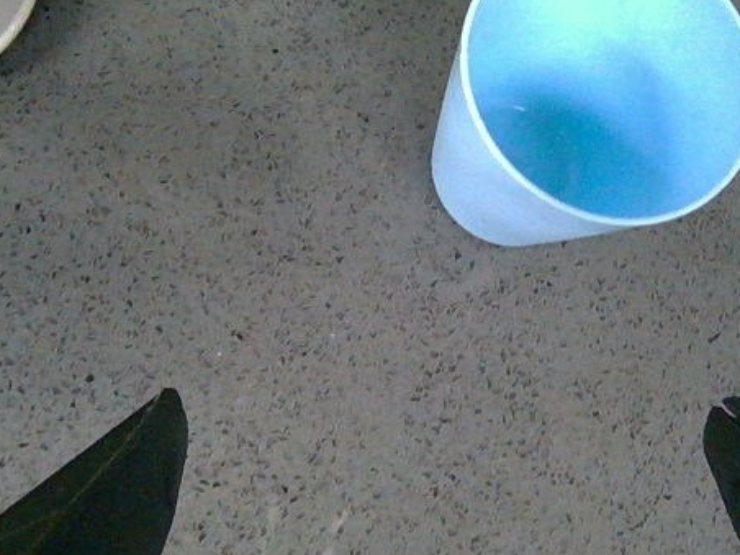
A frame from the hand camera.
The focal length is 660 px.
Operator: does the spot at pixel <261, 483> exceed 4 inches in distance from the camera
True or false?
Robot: true
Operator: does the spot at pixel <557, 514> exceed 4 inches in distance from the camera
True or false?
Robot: true
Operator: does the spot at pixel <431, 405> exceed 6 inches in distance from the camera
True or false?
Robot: true
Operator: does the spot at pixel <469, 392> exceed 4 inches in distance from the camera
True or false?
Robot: true
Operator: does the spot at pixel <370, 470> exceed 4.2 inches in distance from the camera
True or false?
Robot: true
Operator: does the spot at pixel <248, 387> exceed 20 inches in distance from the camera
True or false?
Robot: false
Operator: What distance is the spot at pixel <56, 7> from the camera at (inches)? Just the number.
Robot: 9.0
